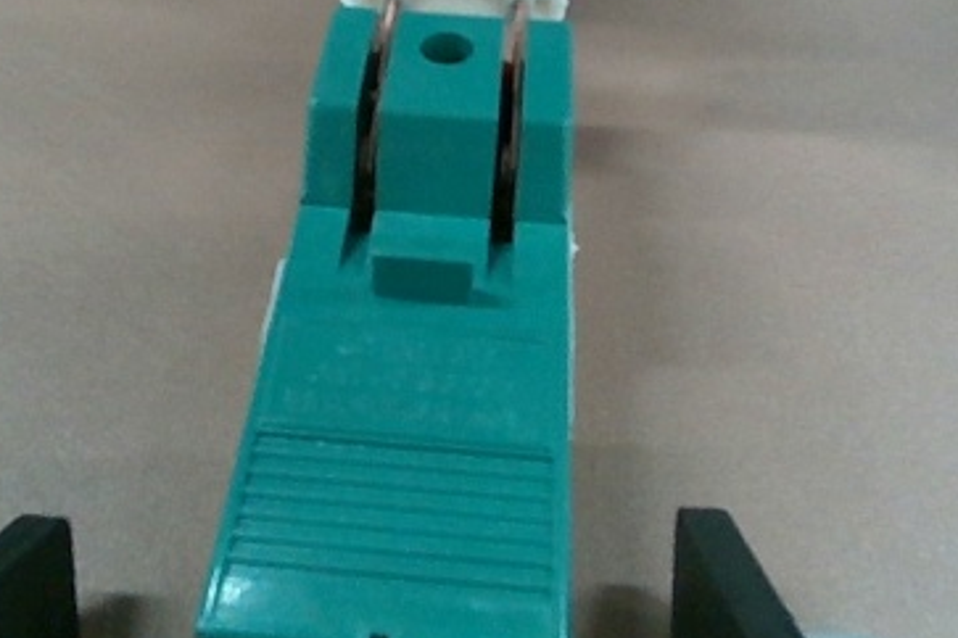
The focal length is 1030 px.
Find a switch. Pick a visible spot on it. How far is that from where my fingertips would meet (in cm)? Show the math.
Where the fingertips would meet: at (369, 566), depth: about 16.4 cm
Switch: at (410, 383), depth: about 13.7 cm
Ahead = object depth - fingertip depth = 13.7 - 16.4 = -2.7 cm
Right of the fingertips: about 0.7 cm
Down from the fingertips: about -3.5 cm
Total distance = sqrt(ahead^2 + right^2 + down^2) = sqrt((-2.7)^2 + 0.7^2 + (-3.5)^2) = 4.5 cm
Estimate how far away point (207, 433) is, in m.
0.17
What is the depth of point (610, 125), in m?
0.23
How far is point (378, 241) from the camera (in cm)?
15.1
